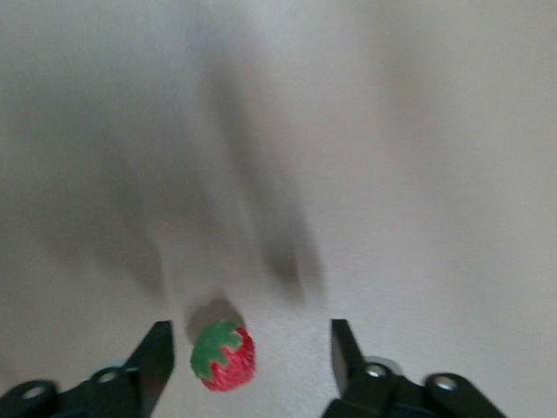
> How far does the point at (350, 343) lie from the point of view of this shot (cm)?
The point at (350, 343) sits about 13.4 cm away.
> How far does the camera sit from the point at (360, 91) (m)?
Looks like 0.203 m.
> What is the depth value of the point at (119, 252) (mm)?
About 184 mm.
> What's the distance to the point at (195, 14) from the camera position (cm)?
Its depth is about 19.6 cm.
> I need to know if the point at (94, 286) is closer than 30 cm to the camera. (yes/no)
Yes
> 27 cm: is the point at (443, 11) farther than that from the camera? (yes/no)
No
